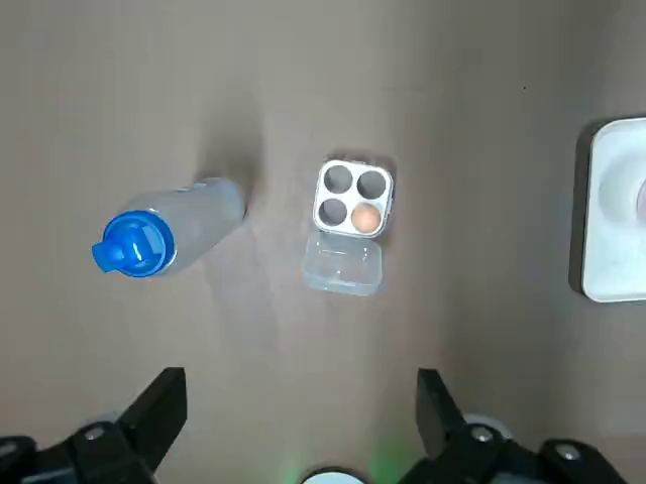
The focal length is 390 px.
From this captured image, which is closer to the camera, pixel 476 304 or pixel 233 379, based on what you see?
pixel 476 304

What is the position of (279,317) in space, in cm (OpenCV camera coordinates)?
(-7.4, 11.3, 63.7)

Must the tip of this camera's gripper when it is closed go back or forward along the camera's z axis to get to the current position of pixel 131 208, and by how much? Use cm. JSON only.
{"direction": "forward", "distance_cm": 21.5}

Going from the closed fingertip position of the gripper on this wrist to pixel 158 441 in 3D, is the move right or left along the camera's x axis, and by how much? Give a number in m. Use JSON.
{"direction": "left", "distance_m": 0.042}

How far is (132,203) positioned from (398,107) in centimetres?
36.9

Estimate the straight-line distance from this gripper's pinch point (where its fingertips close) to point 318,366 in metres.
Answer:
0.521

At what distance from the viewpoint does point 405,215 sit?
0.586 meters

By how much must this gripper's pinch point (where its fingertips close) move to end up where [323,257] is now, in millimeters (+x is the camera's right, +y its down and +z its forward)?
(7, -37, 397)

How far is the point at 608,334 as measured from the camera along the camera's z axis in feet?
2.018

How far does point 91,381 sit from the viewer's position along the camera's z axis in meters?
0.685

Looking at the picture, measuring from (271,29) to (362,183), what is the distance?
244 millimetres

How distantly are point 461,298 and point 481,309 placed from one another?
3.7 cm

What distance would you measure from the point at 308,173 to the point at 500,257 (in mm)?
317

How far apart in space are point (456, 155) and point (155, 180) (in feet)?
1.468

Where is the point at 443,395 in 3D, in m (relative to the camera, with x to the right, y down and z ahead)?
(0.036, 0.045, 0.118)

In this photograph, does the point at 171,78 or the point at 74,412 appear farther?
the point at 74,412

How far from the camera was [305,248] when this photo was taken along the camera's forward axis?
60.6 cm

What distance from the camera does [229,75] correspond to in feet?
1.802

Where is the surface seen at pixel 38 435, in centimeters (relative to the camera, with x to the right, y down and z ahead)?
(-52.9, 34.8, 71.9)

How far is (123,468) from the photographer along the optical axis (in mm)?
77

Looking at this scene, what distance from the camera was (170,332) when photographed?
2.146 ft

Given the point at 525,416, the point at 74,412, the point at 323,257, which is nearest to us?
the point at 323,257

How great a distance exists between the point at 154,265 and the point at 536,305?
552 mm

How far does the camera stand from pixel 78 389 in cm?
69.1

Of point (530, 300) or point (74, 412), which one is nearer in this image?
point (530, 300)

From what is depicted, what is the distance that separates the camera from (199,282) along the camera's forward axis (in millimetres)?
630

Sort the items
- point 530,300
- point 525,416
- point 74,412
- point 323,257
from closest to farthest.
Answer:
point 323,257
point 530,300
point 525,416
point 74,412
